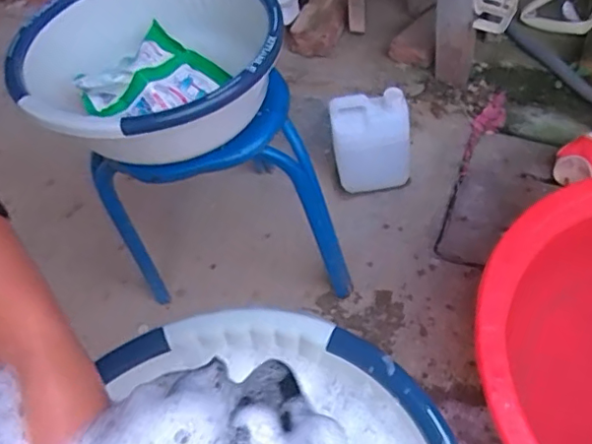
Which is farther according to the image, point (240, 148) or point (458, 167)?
point (458, 167)

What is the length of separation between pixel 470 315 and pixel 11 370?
0.856 m

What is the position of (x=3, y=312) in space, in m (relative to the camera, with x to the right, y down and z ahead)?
(-0.150, 0.047, 0.320)

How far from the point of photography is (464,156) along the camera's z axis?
4.138 ft

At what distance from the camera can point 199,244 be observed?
1.256 metres

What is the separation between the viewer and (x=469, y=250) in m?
1.121

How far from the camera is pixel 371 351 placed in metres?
0.459

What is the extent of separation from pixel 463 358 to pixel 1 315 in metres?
0.854

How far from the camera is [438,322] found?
104.6cm

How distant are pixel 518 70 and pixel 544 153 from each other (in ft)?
0.762

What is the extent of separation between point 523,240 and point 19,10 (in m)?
1.784

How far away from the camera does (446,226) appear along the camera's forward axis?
117.0 centimetres

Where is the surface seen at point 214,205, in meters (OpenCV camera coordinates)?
(-0.176, -0.038, 1.291)

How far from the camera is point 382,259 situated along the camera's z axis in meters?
1.139

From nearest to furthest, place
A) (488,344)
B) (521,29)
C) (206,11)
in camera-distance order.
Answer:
(488,344)
(206,11)
(521,29)

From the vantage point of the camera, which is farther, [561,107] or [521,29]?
[521,29]

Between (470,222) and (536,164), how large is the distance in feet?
0.692

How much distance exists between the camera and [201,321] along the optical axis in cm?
49.0

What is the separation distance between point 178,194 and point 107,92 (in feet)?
1.696

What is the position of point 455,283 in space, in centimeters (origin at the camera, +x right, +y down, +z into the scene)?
(31.1, 11.9, 107.4)

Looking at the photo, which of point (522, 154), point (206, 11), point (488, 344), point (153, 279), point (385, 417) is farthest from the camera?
point (522, 154)

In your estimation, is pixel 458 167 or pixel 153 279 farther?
pixel 458 167

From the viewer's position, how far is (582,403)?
929mm
